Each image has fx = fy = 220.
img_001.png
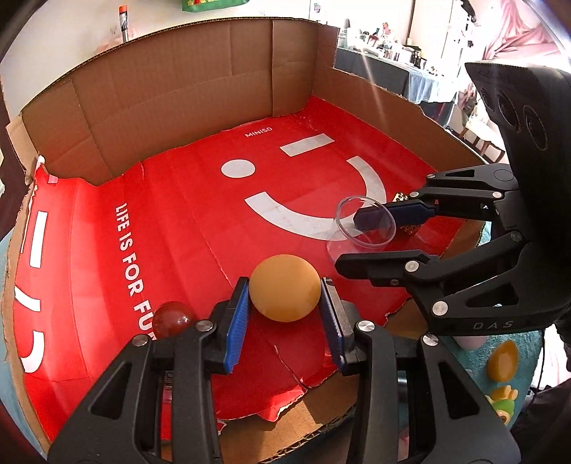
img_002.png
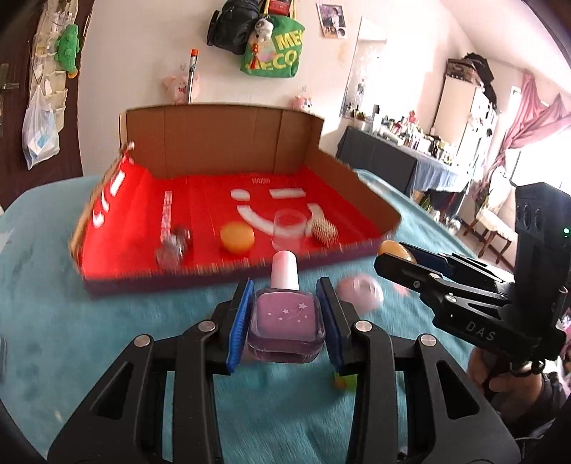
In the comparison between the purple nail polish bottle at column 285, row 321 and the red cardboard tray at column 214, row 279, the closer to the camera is the purple nail polish bottle.
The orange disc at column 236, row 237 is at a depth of 23.5 cm.
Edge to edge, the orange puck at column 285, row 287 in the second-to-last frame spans 3.7 cm.
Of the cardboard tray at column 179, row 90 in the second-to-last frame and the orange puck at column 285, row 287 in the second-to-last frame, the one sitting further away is the cardboard tray.
